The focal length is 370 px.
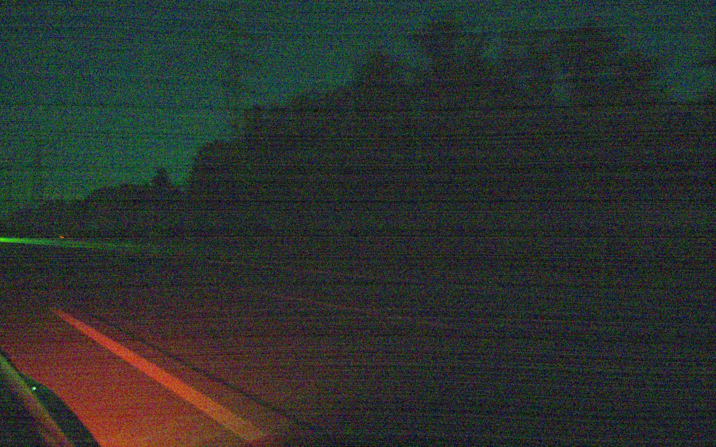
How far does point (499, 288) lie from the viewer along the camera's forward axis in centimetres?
908

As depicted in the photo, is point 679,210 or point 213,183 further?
point 213,183

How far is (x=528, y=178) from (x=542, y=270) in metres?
29.3

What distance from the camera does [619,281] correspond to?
8012mm

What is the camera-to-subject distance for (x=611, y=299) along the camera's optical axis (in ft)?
24.5

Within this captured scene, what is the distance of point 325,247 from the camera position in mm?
14295

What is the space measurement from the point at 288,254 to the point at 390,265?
17.3ft

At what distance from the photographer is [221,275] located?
12486mm

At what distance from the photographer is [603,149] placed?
27.9 meters

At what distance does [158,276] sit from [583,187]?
101 ft

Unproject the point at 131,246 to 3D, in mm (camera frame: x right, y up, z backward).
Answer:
(-16437, -1729, -27669)

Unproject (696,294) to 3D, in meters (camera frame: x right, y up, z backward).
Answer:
(6.57, -1.35, -7.10)

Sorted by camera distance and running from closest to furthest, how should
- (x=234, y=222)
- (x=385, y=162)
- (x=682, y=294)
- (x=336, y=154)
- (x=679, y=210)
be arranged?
(x=682, y=294) → (x=679, y=210) → (x=385, y=162) → (x=336, y=154) → (x=234, y=222)

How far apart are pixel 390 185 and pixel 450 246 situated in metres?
32.9

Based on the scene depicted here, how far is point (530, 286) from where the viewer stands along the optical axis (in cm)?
903

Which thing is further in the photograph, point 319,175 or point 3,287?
point 319,175

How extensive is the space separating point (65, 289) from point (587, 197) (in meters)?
31.9

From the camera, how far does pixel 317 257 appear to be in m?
14.3

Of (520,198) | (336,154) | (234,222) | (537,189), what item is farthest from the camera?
(234,222)

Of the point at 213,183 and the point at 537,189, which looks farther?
the point at 213,183

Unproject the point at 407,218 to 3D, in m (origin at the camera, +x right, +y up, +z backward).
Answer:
(5.77, 0.38, -39.27)

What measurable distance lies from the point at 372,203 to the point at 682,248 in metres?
33.7

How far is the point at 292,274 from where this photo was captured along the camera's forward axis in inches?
495
